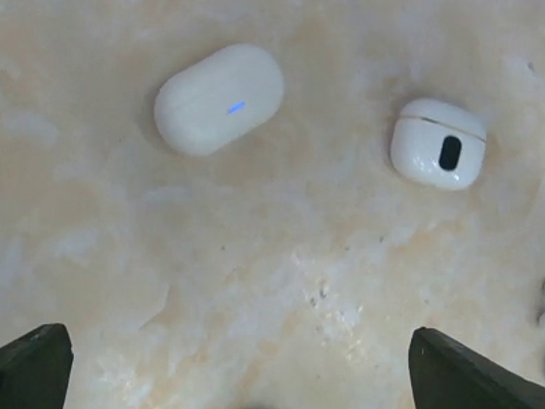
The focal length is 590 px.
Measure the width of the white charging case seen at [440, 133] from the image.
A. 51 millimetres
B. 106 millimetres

A

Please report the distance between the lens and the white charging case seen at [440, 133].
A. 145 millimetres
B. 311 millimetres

B

